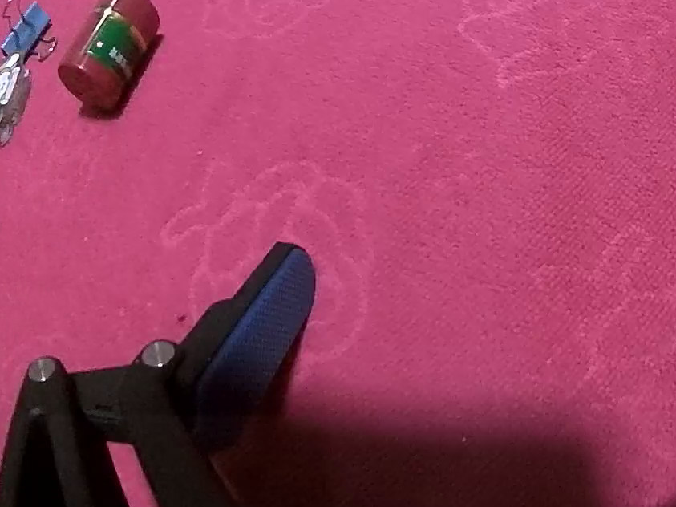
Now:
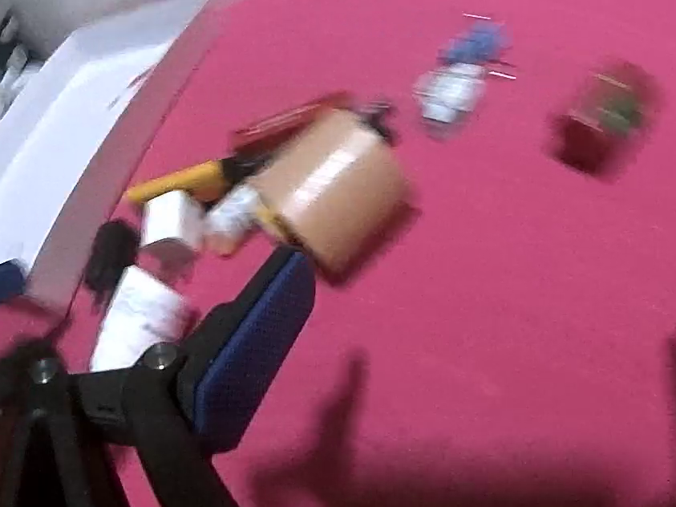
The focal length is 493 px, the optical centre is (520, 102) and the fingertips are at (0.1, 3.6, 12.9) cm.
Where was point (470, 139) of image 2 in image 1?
[24, 131]
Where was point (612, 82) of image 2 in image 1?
[105, 12]
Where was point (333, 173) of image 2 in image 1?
out of view
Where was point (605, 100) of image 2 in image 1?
[96, 35]
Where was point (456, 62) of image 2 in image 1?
[7, 58]
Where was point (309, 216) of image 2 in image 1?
out of view
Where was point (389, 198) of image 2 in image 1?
out of view
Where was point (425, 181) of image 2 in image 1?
out of view
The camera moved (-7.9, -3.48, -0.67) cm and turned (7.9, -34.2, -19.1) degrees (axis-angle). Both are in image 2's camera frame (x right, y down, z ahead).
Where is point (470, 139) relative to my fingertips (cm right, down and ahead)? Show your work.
In image 1: (24, 131)
Lens distortion: too large to triangulate
Estimated depth ≈ 23.0 cm
Right of the camera = (x - centre x) * depth / focal length = (470 - 520) * 23.0 / 493 = -2.3 cm
Down from the camera = (y - centre y) * depth / focal length = (139 - 102) * 23.0 / 493 = 1.7 cm
From the fingertips = (right, down, depth) - fingertips = (-2.3, 1.7, 23.0) - (0.1, 3.6, 12.9) = (-2.4, -1.9, 10.1) cm
Between the fingers? no
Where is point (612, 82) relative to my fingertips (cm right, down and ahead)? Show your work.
In image 1: (105, 12)
Lens distortion: too large to triangulate
Estimated depth ≈ 19.4 cm
Right of the camera = (x - centre x) * depth / focal length = (612 - 520) * 19.4 / 493 = 3.6 cm
Down from the camera = (y - centre y) * depth / focal length = (82 - 102) * 19.4 / 493 = -0.8 cm
From the fingertips = (right, down, depth) - fingertips = (3.6, -0.8, 19.4) - (0.1, 3.6, 12.9) = (3.5, -4.4, 6.5) cm
Between the fingers? no
